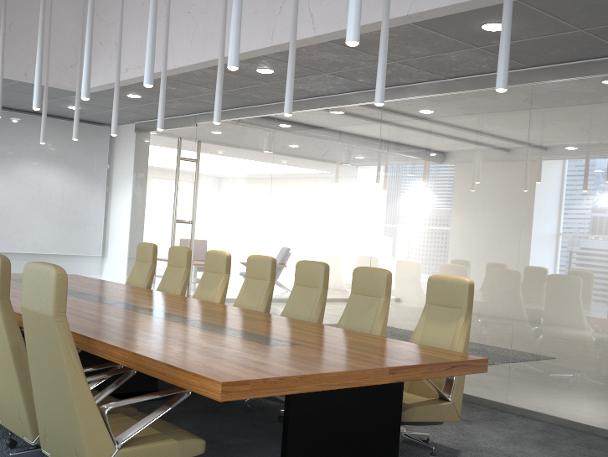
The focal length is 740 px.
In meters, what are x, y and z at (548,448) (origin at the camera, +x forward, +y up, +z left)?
(6.39, -1.87, -2.08)

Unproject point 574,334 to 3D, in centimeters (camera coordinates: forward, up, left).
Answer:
(722, -101, -257)

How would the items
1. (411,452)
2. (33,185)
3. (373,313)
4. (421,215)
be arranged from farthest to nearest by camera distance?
(33,185) → (421,215) → (373,313) → (411,452)

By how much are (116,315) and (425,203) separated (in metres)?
4.09

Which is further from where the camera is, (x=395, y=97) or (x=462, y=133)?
(x=395, y=97)

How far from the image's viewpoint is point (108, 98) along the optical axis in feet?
36.6

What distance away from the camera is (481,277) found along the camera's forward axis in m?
8.00

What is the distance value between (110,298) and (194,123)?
5.47 m

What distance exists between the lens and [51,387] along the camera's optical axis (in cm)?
391

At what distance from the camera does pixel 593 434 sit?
7.01 m

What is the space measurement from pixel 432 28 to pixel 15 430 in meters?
4.61

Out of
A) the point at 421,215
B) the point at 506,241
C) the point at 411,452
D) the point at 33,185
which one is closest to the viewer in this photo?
the point at 411,452

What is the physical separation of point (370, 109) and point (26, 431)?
6.17 metres

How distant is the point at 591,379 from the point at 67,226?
9.73 m

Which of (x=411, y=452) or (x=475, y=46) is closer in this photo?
(x=411, y=452)

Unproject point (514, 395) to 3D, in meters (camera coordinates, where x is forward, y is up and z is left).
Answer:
(7.63, -1.69, -2.13)

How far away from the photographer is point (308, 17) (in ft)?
23.0

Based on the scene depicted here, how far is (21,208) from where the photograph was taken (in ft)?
42.6

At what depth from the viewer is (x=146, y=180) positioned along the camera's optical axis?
13.2 m

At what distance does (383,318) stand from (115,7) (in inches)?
233

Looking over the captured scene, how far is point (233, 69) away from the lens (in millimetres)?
4523

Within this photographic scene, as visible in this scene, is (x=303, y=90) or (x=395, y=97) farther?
(x=303, y=90)

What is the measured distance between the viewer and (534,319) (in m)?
7.53
